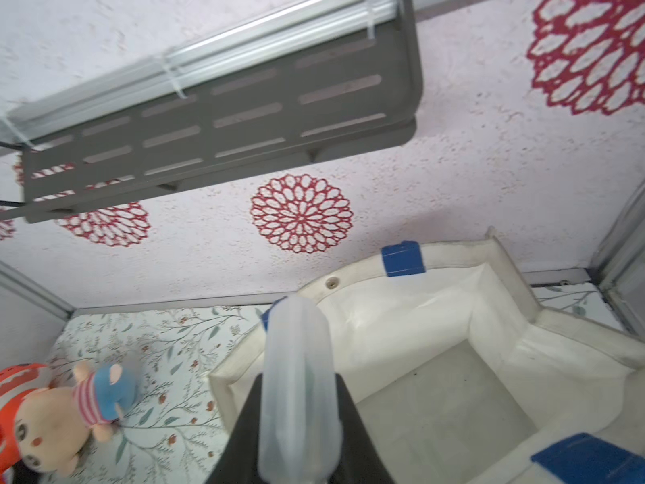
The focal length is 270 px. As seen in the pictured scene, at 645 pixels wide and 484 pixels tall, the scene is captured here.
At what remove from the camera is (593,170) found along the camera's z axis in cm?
36.9

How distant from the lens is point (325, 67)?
0.243 m

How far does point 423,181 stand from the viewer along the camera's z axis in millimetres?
390

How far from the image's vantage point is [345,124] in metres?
0.235

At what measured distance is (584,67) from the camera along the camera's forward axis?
0.286 m

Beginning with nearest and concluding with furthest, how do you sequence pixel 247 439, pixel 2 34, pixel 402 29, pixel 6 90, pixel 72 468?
pixel 247 439 → pixel 402 29 → pixel 2 34 → pixel 6 90 → pixel 72 468

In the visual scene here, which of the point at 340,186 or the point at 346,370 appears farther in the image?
the point at 340,186

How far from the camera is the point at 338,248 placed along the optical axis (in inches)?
19.65

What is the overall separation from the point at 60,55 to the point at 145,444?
1.765 ft

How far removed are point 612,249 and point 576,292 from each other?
0.250ft

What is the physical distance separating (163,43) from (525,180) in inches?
18.15

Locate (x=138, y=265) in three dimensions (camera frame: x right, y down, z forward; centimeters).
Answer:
(-40.6, 4.9, 56.0)

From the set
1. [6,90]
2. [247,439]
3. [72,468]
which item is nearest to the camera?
[247,439]

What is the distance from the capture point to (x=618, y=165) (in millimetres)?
363

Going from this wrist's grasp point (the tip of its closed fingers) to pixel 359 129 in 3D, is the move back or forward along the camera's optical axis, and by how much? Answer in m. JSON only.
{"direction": "forward", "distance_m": 0.119}

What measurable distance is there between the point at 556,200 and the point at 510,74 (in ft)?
0.663

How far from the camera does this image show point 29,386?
0.483 m

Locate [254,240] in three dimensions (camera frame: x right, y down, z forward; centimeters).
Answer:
(-12.7, -0.4, 49.2)

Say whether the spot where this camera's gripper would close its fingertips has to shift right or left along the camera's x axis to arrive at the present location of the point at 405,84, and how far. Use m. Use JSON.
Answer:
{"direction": "right", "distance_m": 0.074}

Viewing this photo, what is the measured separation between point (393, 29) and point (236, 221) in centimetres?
33.8

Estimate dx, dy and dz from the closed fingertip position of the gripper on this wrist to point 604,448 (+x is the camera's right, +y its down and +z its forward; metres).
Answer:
(0.173, 0.065, 0.082)

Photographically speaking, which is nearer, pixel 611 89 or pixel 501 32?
pixel 501 32

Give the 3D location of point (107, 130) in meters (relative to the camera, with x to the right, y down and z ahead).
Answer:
(-0.252, -0.121, 0.292)

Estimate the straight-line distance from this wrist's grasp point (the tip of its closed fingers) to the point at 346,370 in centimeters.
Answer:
26.6

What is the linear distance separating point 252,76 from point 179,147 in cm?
10.1

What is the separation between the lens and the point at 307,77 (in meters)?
0.246

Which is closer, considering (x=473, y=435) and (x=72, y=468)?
(x=473, y=435)
